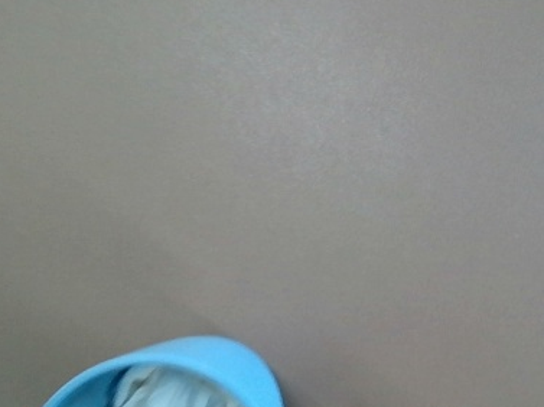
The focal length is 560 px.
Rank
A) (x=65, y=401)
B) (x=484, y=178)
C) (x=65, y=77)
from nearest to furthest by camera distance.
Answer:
1. (x=65, y=401)
2. (x=484, y=178)
3. (x=65, y=77)

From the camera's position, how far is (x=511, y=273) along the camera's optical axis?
0.258 m

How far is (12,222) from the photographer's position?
284 mm

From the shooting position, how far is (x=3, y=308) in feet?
0.924

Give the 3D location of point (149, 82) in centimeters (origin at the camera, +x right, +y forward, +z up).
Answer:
(-5.8, 28.3, 5.8)

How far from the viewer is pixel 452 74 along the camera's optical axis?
0.881 feet

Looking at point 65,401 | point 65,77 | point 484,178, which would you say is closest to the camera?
point 65,401

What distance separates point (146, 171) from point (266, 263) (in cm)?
7.3

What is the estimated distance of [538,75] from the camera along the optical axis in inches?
10.40

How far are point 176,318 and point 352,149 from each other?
0.117 metres

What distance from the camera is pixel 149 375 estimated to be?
0.668 ft

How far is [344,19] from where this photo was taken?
276 mm

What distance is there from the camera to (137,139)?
0.281 meters

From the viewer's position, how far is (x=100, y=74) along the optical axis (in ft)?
0.936

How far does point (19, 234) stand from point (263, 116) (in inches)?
5.12

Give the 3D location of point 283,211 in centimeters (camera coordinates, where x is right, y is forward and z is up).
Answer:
(0.6, 27.2, -0.4)

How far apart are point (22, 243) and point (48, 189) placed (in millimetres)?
28

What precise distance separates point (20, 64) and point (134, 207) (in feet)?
0.292

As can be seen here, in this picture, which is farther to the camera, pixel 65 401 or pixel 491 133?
pixel 491 133

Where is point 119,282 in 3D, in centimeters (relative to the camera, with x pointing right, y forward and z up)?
(-7.2, 27.7, -3.8)

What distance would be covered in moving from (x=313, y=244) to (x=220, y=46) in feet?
0.350

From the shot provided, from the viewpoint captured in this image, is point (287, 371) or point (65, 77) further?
point (65, 77)
